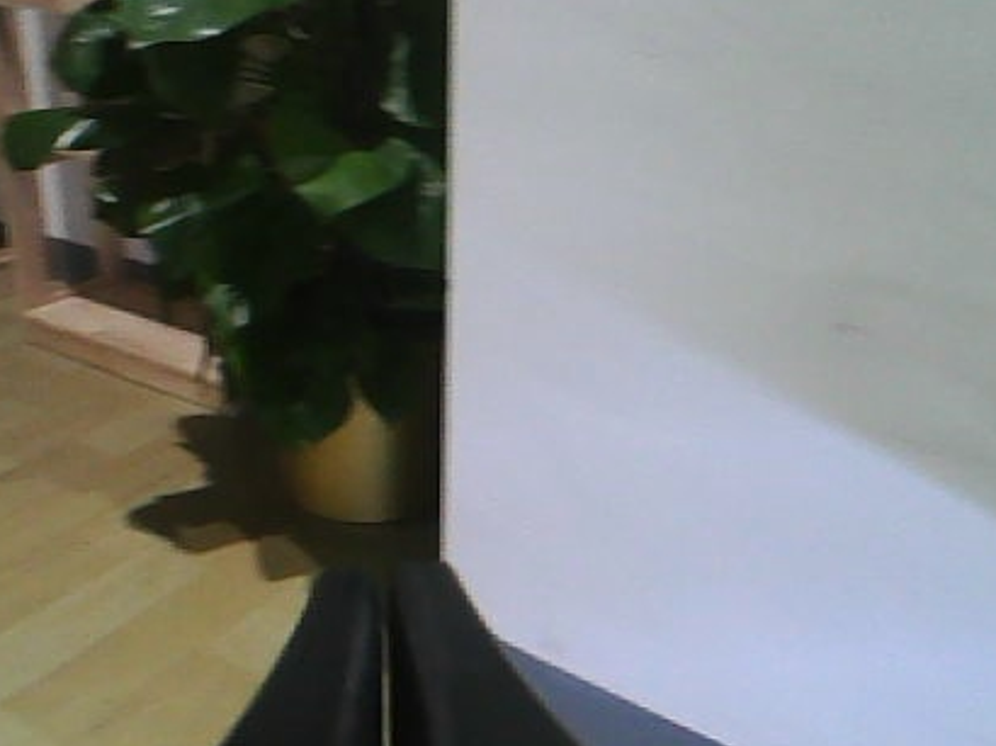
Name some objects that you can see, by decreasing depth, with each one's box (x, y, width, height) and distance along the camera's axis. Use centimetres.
wooden shelf: [24, 294, 197, 112], 249.2 cm
yellow plant pot: [282, 396, 158, 129], 186.0 cm

